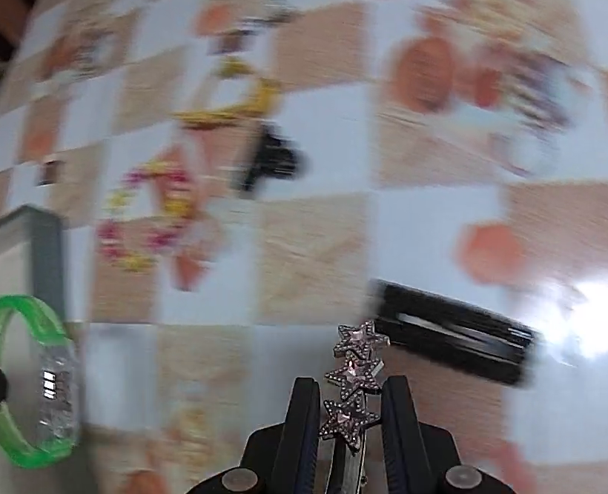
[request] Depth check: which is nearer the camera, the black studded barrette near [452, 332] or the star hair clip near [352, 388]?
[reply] The star hair clip.
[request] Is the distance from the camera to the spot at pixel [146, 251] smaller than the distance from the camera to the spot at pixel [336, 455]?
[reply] No.
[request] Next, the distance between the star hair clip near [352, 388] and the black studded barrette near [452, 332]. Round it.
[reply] 8 cm.
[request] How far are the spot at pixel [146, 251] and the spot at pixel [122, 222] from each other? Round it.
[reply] 3 cm.
